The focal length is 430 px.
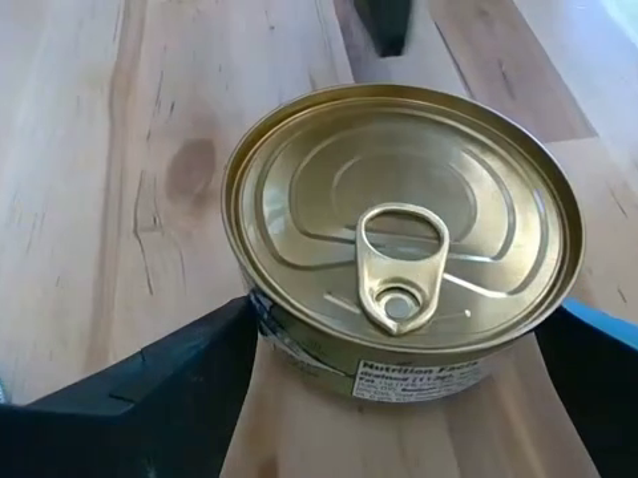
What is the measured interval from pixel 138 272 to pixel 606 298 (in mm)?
144

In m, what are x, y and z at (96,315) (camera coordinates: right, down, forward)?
(-0.064, 0.022, 0.132)

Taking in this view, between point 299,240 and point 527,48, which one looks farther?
point 527,48

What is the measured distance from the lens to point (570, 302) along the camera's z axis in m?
0.095

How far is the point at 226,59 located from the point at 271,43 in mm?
21

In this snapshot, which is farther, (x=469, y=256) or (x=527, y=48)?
(x=527, y=48)

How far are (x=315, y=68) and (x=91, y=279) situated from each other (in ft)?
0.385

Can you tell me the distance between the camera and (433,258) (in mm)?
92

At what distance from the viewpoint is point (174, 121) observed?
17.2cm

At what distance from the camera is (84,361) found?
0.411 ft

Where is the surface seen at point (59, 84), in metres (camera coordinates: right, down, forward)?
(-0.105, -0.063, 0.186)

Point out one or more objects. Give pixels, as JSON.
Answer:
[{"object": "ring-pull lid", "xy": [400, 246]}]

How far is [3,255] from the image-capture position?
14.5cm

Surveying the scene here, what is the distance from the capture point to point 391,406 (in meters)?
0.113

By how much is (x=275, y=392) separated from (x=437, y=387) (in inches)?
1.77

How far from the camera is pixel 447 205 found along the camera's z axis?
0.335ft

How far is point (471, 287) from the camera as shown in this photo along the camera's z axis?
0.292 feet
